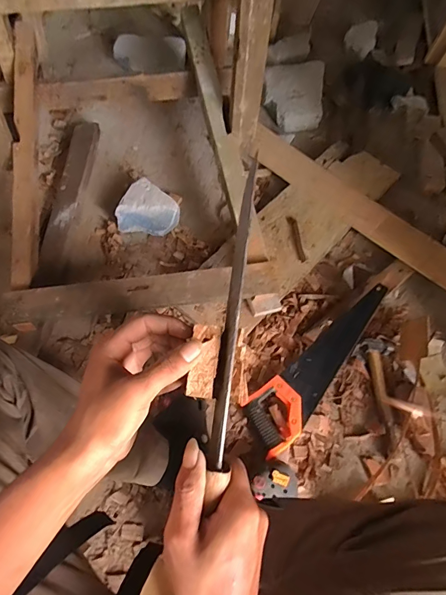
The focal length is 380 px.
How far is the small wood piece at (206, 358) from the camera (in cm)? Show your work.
Opposite edges: (208, 326), (198, 398)
Actual size ≈ 5.8 cm
Size in the image = √((208 − 198)² + (398 − 326)²) = 73 px
Depth = focal length × actual size / size in the image = 380 × 5.8 / 73 = 30.2 cm
